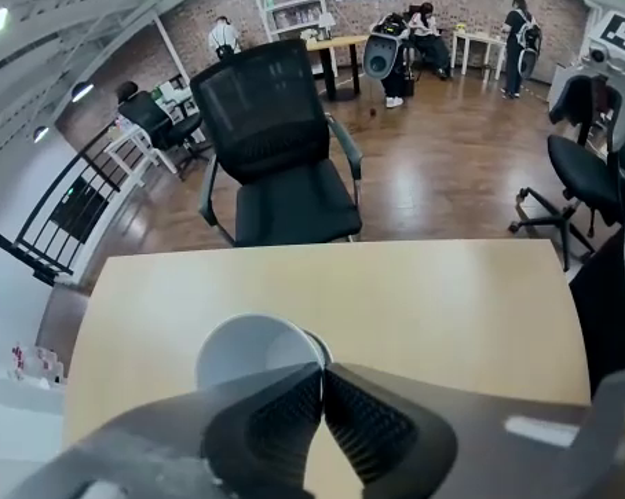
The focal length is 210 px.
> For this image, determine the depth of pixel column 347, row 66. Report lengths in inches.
119.7
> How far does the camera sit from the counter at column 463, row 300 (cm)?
22.3
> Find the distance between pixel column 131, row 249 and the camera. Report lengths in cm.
172.1
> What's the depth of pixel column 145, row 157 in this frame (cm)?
266.1
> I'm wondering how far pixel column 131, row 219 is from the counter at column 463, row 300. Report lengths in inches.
119.1
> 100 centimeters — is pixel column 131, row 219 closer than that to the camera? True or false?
False.
